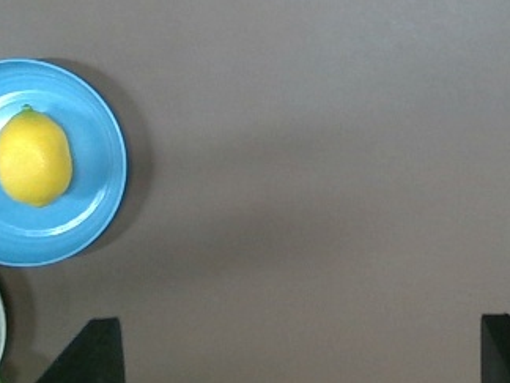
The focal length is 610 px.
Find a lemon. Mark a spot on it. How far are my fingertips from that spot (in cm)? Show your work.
Where the fingertips would meet: at (303, 324), depth ~ 16.4 cm
Lemon: at (35, 158), depth ~ 53.1 cm
Forward = object depth - fingertip depth = 53.1 - 16.4 = 36.7 cm
Right of the fingertips ~ -25.9 cm
Down from the fingertips ~ -1.0 cm
Total distance = sqrt(forward**2 + right**2 + down**2) = sqrt(36.7**2 + (-25.9)**2 + (-1.0)**2) = 44.9 cm
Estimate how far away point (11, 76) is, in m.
0.572
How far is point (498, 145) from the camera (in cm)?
60.1
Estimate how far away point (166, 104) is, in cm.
59.3
